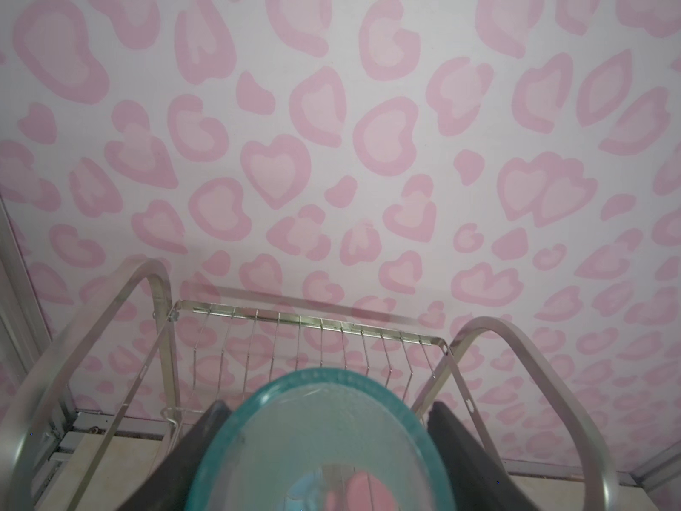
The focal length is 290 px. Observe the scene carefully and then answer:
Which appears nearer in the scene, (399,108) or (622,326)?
(399,108)

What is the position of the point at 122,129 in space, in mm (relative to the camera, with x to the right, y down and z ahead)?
(-214, -115, 269)

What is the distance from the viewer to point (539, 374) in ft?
0.741

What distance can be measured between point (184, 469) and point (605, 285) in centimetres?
53.6

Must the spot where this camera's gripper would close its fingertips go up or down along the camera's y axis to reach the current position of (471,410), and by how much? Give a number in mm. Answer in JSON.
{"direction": "down", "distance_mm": 89}

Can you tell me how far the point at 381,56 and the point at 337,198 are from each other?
0.132 m

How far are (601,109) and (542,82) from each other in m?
0.073

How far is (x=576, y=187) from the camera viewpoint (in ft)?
1.125

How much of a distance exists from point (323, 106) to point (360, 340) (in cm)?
30.6

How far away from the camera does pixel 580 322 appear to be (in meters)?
0.448

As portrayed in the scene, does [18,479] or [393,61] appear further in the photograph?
[393,61]

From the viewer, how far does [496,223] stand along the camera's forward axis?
0.358m

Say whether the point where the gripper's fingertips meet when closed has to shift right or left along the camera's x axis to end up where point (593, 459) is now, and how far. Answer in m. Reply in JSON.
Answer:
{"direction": "right", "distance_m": 0.161}

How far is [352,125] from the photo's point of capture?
0.289 metres

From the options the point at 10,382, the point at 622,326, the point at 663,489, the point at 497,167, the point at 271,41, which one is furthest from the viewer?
the point at 663,489

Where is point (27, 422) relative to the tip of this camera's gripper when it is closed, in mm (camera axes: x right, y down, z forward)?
(-131, 17, 24)

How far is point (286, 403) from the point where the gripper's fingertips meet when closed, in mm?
25

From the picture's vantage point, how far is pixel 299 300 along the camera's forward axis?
1.283ft

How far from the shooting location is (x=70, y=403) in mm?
458

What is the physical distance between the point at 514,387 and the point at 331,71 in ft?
1.804

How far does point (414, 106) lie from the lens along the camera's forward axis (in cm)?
28.7

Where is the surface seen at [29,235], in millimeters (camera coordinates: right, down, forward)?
(-361, -21, 311)

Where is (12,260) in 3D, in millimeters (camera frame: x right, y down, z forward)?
(-383, 6, 313)

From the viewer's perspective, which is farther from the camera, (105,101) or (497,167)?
(497,167)

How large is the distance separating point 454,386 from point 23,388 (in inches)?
21.13

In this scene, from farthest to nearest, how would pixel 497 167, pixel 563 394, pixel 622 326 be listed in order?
pixel 622 326
pixel 497 167
pixel 563 394

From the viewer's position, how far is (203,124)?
27.5 centimetres
